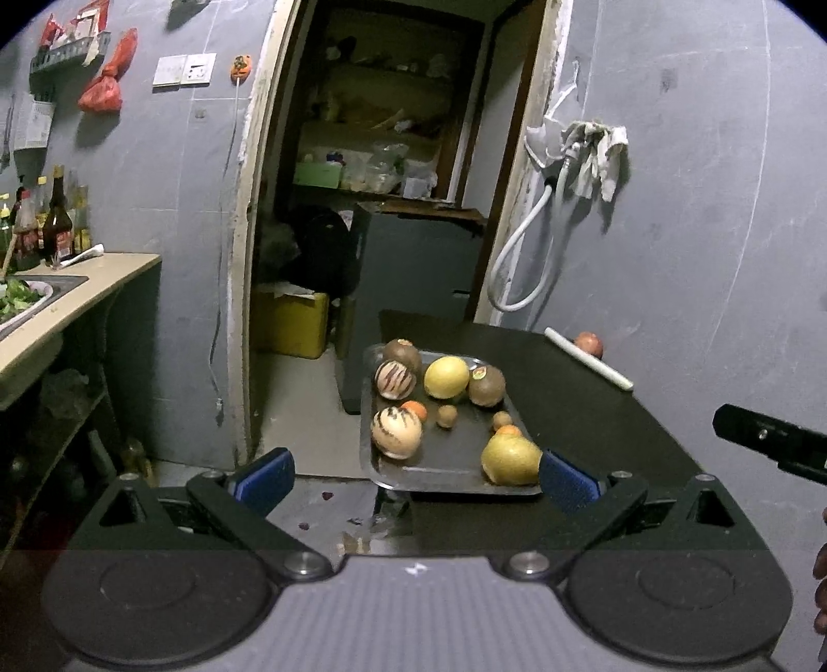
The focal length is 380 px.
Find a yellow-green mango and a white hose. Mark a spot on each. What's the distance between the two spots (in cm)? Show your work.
Yellow-green mango: at (510, 459), depth ≈ 37.3 cm
White hose: at (493, 274), depth ≈ 92.2 cm
Gap across the image ≈ 32.2 cm
Depth gap = 92.2 - 37.3 = 54.9 cm
Total distance = √(gap across the image² + depth gap²) = √(32.2² + 54.9²) = 63.6 cm
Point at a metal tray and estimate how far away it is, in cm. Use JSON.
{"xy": [455, 473], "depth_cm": 40.2}
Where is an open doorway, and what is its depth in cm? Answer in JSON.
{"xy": [372, 207], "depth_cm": 142.2}
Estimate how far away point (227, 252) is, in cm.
90.5
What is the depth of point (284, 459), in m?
0.125
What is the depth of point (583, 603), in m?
0.044
